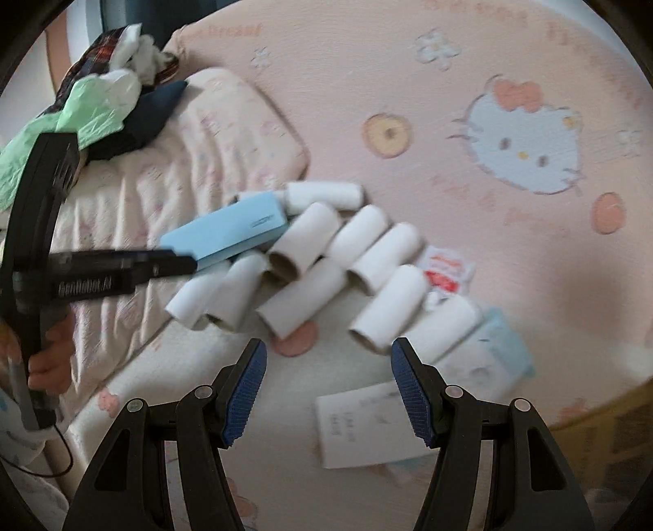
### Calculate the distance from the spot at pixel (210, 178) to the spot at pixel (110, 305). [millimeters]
219 millimeters

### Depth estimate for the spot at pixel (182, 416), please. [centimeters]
6.0 centimeters

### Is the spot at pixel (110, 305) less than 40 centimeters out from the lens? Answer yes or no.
Yes

